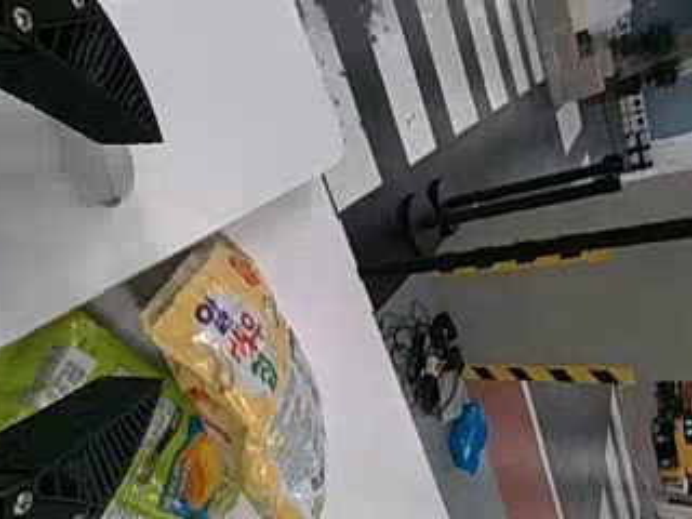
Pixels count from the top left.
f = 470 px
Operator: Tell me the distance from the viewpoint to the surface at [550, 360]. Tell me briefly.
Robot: Roughly 7.4 ft.
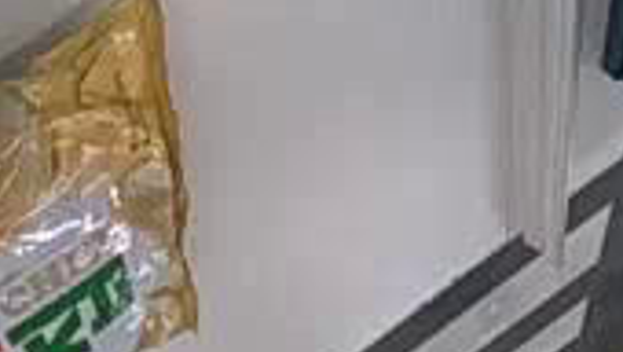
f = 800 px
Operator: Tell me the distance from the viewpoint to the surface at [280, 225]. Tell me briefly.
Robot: Roughly 1.4 ft.
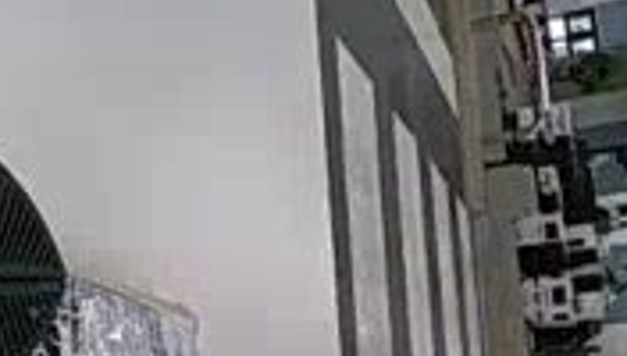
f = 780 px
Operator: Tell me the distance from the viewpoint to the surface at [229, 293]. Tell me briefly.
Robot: Roughly 1.4 ft.
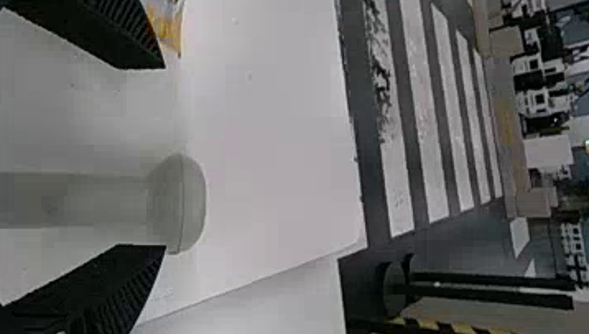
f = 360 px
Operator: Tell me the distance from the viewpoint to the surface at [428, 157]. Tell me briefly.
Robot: Roughly 10.1 ft.
